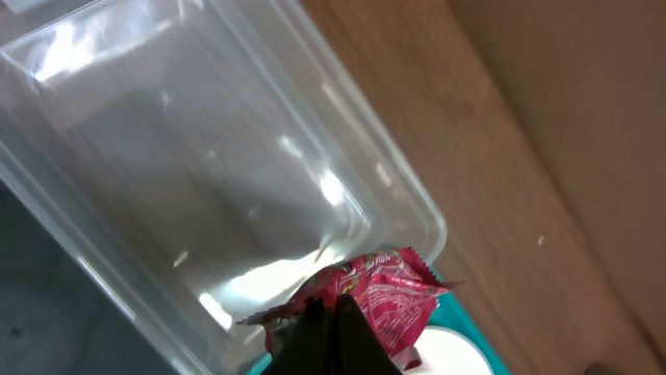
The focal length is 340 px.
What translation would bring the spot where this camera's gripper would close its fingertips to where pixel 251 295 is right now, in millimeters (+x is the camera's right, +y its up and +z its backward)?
(-70, -59, -197)

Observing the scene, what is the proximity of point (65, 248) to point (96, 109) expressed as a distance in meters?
0.109

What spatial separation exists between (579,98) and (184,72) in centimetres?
37.3

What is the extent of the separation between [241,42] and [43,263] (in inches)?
9.30

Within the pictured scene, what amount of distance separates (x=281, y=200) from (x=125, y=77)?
0.162m

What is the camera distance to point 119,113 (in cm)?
26.9

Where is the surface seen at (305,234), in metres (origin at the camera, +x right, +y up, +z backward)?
(-0.026, -0.042, -0.311)

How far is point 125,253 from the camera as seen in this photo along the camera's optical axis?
26.5 centimetres

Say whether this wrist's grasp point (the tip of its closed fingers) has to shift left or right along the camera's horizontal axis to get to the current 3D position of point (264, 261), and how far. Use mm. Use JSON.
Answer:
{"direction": "left", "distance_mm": 60}

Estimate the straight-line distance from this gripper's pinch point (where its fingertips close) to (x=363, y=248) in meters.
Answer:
0.233

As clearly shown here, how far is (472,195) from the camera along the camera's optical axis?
0.382m

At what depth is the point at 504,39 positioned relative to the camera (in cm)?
35.6

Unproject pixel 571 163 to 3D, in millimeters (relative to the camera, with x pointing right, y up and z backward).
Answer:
(269, 29, -378)

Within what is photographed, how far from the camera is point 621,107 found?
1.004ft

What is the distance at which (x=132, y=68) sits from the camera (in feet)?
0.898

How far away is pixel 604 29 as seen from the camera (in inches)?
11.10

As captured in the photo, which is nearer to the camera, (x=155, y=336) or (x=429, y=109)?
(x=155, y=336)

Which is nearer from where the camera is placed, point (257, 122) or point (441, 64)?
point (257, 122)

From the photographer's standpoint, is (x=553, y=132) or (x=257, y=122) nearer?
(x=257, y=122)

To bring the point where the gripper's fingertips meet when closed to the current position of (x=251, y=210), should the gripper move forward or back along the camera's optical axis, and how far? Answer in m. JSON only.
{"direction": "forward", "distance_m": 0.202}

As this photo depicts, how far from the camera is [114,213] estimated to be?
264 mm

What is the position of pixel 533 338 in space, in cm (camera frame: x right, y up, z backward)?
(23.7, -17.7, -39.7)

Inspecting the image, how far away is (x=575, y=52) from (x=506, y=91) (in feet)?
0.283

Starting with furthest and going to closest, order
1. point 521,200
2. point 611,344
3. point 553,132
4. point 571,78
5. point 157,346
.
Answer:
point 611,344, point 521,200, point 553,132, point 571,78, point 157,346

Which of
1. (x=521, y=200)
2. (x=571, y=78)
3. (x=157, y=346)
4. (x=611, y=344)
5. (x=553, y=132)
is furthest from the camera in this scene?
(x=611, y=344)

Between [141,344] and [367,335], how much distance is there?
10.55 inches

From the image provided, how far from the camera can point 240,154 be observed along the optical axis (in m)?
0.298
